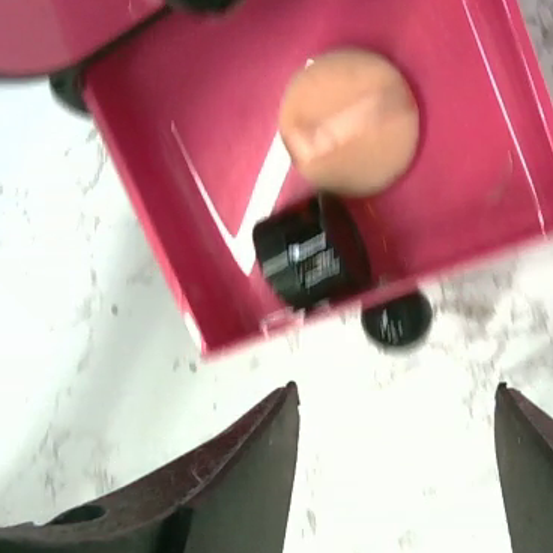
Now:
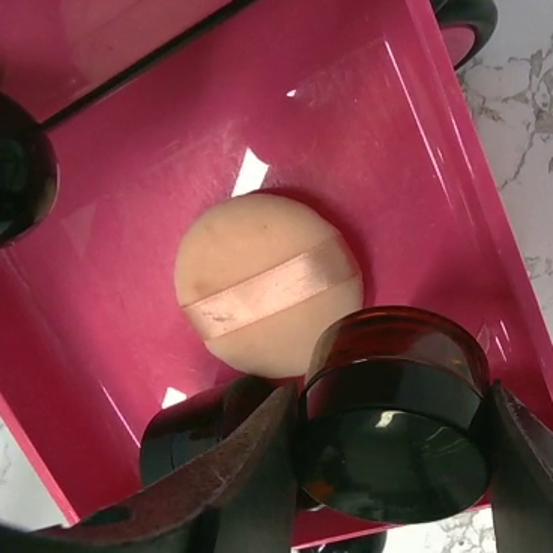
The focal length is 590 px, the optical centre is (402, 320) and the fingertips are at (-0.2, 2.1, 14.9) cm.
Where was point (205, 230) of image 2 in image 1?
[306, 77]
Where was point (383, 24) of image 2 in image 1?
out of view
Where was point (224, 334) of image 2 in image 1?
[314, 158]
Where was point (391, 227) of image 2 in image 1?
[442, 83]
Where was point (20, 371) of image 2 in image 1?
[151, 179]
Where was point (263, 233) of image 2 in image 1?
[350, 77]
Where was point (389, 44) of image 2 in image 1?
out of view
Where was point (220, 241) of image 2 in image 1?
[318, 83]
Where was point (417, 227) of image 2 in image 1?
[461, 85]
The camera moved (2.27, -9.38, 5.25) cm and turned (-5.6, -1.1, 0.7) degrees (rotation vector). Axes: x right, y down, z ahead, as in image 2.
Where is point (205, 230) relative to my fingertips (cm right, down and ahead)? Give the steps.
In image 1: (306, 77)
Lens distortion: small
Without the rotation = (306, 77) rotated by (5.6, 1.1, -0.7) degrees = (310, 9)
Disparity in y = 9 − 230 = -221 px
Pixels from centre = 9 − 320 = -311 px
Depth = (focal length × move down − pixels from centre × move ahead) / disparity = (590 × (-9.38) − (-311) × 5.25) / (-221) = (-5534.2 − (-1632.75)) / (-221) = -3901.45 / (-221) = 17.7 cm
Right of the camera = (x − centre x) × depth / focal length = (205 − 402) × 17.7 / 590 = -5.9 cm
Down from the camera = (y − centre y) × depth / focal length = (230 − 320) × 17.7 / 590 = -2.7 cm
Offset = (right, down, depth) − fingertips = (-5.9, -2.7, 17.7) − (-0.2, 2.1, 14.9) = (-5.7, -4.8, 2.8) cm
Between the fingers? no
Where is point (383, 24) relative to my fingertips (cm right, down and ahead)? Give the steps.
In image 1: out of view, so can't triangulate
Estimated depth ≈ 15.5 cm
Right of the camera = (x − centre x) × depth / focal length = (383 − 402) × 15.5 / 590 = -0.5 cm
Down from the camera = (y − centre y) × depth / focal length = (24 − 320) × 15.5 / 590 = -7.8 cm
Offset = (right, down, depth) − fingertips = (-0.5, -7.8, 15.5) − (-0.2, 2.1, 14.9) = (-0.3, -9.9, 0.6) cm
Between the fingers? no
